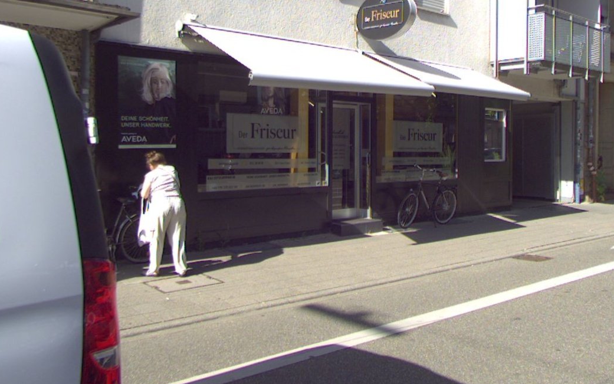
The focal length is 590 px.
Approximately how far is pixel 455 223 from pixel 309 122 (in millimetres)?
3835

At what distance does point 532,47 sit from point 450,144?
269 centimetres

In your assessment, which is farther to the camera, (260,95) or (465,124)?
(465,124)

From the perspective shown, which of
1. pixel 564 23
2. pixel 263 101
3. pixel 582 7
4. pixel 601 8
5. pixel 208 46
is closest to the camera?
pixel 208 46

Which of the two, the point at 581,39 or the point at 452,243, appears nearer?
the point at 452,243

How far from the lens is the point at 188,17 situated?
327 inches

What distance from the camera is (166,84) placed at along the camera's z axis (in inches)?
321

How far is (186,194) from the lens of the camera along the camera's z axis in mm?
8428

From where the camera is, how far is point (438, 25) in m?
12.0

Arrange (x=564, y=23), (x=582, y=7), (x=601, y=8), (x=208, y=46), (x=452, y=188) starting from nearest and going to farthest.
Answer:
1. (x=208, y=46)
2. (x=452, y=188)
3. (x=564, y=23)
4. (x=582, y=7)
5. (x=601, y=8)

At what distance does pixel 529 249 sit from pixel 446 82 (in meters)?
2.93

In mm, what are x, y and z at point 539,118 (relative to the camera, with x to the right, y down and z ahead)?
(6733, -2046, 16748)

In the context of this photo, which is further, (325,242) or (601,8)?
(601,8)

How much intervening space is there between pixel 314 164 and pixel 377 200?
1.84 meters

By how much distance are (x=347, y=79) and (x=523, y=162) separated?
1120 centimetres

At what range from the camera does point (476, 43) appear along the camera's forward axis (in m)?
12.8

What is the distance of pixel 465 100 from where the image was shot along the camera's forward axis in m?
12.6

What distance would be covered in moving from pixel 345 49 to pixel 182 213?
12.4 ft

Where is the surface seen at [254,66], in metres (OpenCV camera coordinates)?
(-0.64, -1.46, 6.99)

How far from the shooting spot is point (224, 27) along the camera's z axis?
27.6 ft

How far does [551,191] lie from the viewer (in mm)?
16563

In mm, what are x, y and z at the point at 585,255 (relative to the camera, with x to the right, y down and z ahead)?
(4220, 909, 8914)

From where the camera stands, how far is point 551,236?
1064 cm
